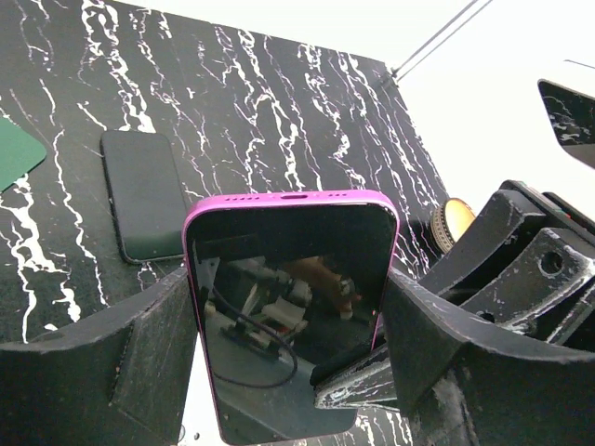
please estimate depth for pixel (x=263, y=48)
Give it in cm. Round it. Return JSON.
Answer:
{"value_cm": 58}
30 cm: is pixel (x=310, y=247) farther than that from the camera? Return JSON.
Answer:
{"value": false}
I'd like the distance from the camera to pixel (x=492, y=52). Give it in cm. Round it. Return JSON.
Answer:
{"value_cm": 71}
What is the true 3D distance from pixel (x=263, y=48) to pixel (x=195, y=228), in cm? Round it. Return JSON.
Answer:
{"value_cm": 55}
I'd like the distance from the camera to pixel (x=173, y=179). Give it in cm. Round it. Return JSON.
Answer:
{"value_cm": 40}
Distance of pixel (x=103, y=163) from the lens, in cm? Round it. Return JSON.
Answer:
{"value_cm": 36}
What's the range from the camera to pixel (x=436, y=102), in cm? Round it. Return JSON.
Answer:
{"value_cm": 81}
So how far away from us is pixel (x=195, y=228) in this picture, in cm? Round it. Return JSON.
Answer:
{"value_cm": 12}
